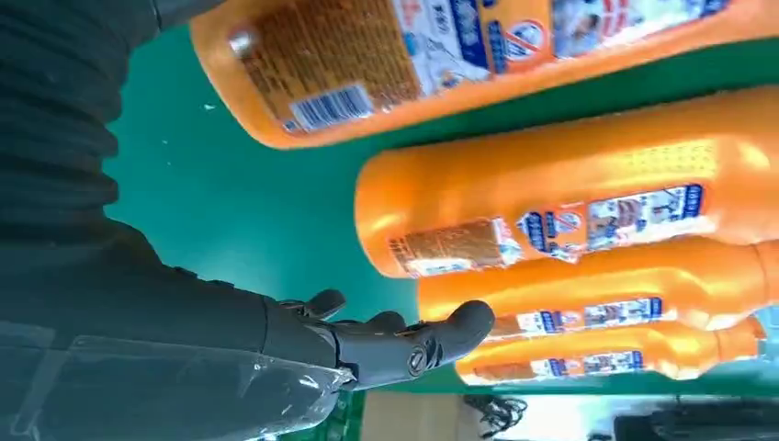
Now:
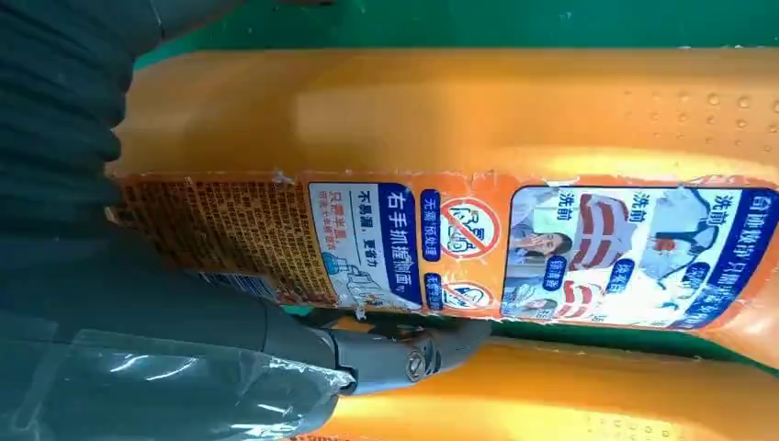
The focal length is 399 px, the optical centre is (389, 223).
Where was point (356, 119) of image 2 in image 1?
out of view
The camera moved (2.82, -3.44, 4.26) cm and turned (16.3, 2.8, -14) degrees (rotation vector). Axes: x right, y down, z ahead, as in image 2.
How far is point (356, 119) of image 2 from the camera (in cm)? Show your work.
Same point in image 1: out of view, so can't triangulate
Estimated depth ≈ 9.8 cm
